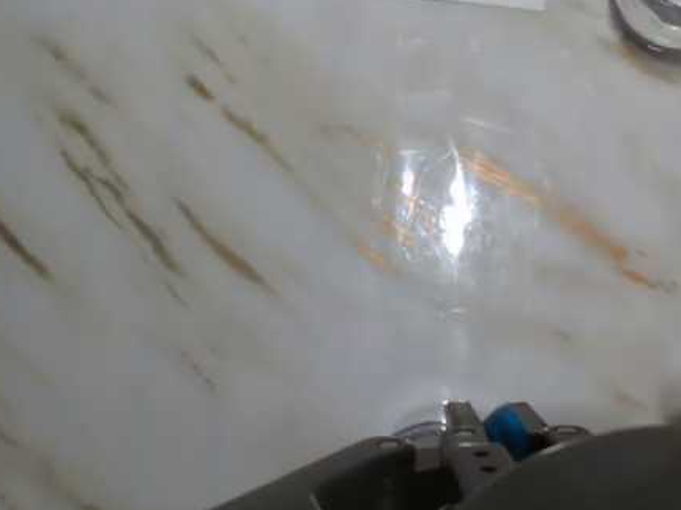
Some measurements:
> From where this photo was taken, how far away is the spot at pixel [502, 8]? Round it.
~38 cm
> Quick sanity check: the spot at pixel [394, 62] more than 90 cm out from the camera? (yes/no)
No
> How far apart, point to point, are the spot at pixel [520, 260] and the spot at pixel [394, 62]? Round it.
~13 cm
